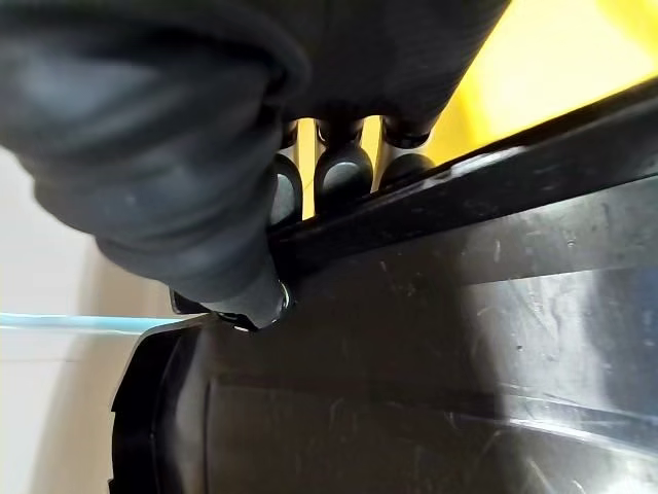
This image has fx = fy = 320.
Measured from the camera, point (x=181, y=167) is 5.4 cm away.
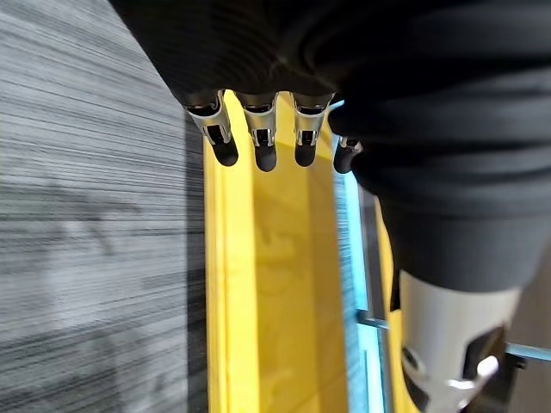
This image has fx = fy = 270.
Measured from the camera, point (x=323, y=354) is 71.7 cm away.
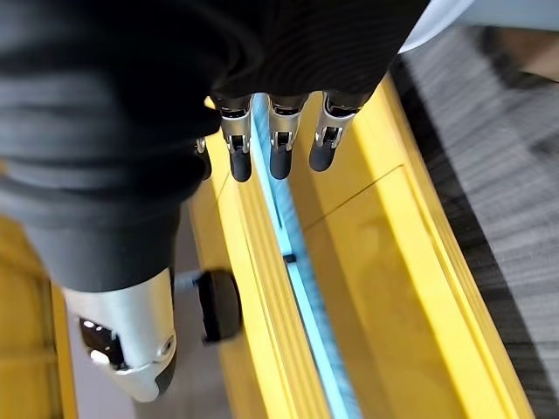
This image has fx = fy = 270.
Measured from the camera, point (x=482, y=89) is 56.6 cm away.
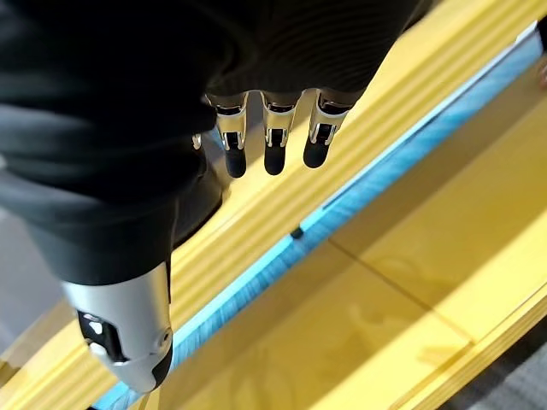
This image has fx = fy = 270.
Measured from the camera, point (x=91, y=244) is 6.1 cm away.
